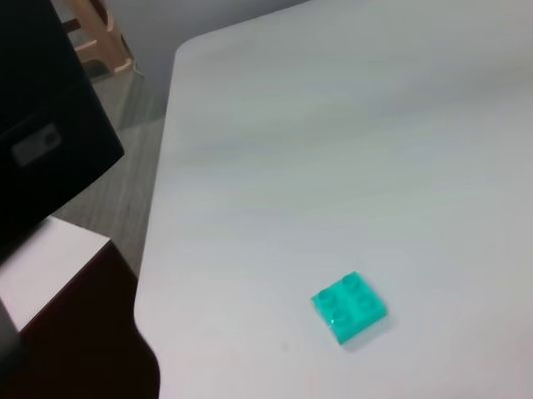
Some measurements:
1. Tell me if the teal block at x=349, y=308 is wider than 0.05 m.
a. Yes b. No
b
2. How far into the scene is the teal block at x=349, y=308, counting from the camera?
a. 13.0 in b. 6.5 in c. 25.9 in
a
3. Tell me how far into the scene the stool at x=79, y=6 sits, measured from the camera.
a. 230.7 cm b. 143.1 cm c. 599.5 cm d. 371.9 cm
a
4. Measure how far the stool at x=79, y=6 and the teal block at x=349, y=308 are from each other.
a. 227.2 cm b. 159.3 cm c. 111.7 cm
a
